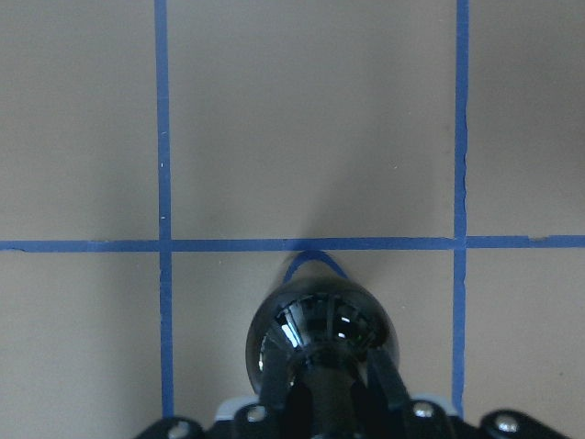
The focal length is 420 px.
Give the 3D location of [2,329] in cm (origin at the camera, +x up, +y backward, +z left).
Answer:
(-9.4, -36.6, 24.9)

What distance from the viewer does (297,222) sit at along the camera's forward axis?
348mm

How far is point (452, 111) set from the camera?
0.337 metres

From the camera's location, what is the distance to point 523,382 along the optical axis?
34.4 centimetres

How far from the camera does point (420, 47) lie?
336 mm

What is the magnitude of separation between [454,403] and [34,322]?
1.179 ft

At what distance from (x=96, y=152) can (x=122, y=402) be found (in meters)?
0.213

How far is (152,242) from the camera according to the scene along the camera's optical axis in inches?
14.00

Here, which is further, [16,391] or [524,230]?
[16,391]

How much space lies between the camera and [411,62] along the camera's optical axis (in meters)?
0.337

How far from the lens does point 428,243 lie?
1.125 feet

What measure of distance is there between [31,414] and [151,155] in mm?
248

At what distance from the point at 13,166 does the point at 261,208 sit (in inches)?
8.39

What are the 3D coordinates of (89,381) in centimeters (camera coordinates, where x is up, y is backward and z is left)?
(-13.8, -36.4, 17.3)

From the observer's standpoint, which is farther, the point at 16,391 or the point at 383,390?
the point at 16,391

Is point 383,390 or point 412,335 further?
point 412,335

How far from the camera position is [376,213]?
1.129ft

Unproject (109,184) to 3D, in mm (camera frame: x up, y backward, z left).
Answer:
(29, -355, 152)

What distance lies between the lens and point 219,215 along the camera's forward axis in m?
0.351

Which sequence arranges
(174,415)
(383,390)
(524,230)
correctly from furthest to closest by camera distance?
(174,415), (524,230), (383,390)

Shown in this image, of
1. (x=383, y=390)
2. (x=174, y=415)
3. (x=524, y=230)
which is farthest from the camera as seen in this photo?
(x=174, y=415)

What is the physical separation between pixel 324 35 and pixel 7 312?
1.163 feet

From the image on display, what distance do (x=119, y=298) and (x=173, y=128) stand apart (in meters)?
0.149
